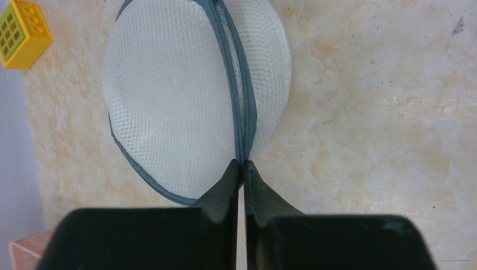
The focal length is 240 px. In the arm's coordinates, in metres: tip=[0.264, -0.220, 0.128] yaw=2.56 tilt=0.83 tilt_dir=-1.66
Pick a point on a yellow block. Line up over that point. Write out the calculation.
Yellow block: at (37, 40)
Spot straight below the gripper: (293, 138)
Offset right in the picture: about -0.390 m
Offset up in the picture: about 0.125 m
Picture right, in the arm's axes = (cos(yaw), sin(yaw)) = (cos(2.56), sin(2.56)) = (-0.836, 0.549)
Picture up, in the arm's axes = (-sin(yaw), cos(yaw)) = (-0.549, -0.836)
Move = offset right * picture right + offset up * picture up = -0.390 * (-0.836, 0.549) + 0.125 * (-0.549, -0.836) = (0.257, -0.319) m
Target = tip + move = (0.264, -0.220) + (0.257, -0.319) = (0.521, -0.539) m
Length of the move = sqrt(0.257^2 + (-0.319)^2) = 0.410 m
Already lined up (within 0.02 m)? 0.410 >= 0.02, so no
